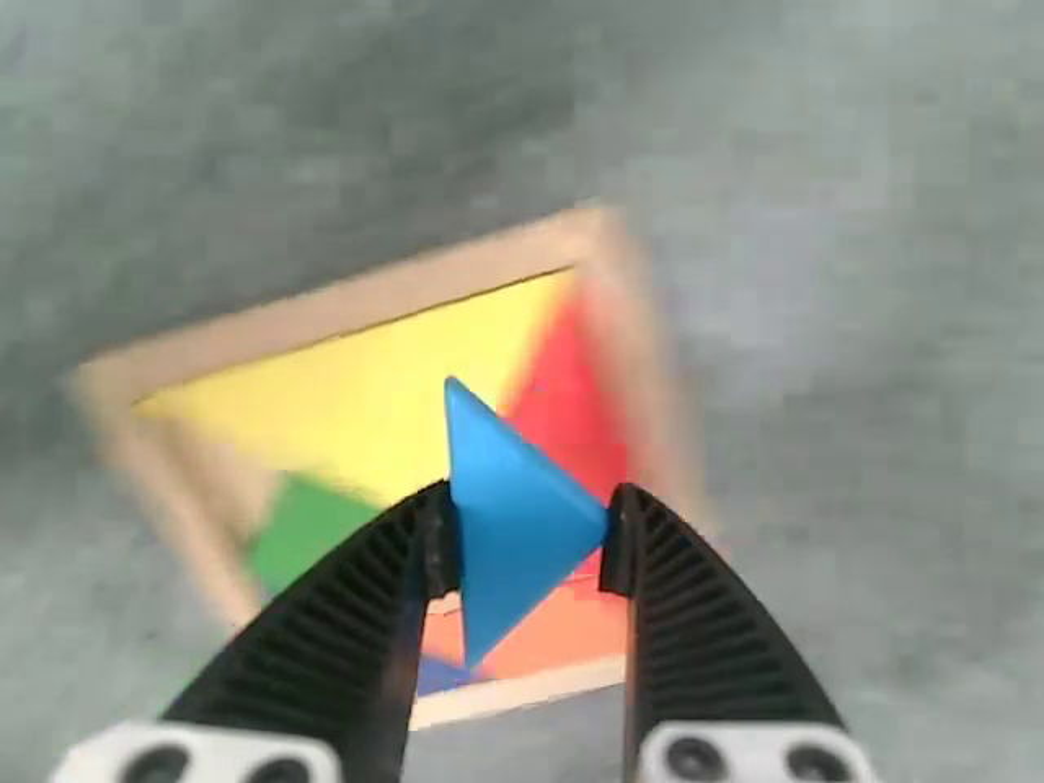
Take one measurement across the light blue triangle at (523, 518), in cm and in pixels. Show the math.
Real size ≈ 2.5 cm
Edges: (457, 524), (605, 512)
Size in the image = √((605 − 457)² + (524 − 512)²) = 148 px
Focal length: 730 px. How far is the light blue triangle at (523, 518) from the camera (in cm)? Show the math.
Depth = focal length × real size / size in the image = 730 × 2.5 / 148 = 12.3 cm
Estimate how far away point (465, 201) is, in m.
0.158
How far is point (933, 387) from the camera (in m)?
0.181
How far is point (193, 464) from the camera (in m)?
0.172
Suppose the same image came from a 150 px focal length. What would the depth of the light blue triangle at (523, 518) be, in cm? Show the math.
Depth = focal length × real size / size in the image = 150 × 2.5 / 148 = 2.5 cm
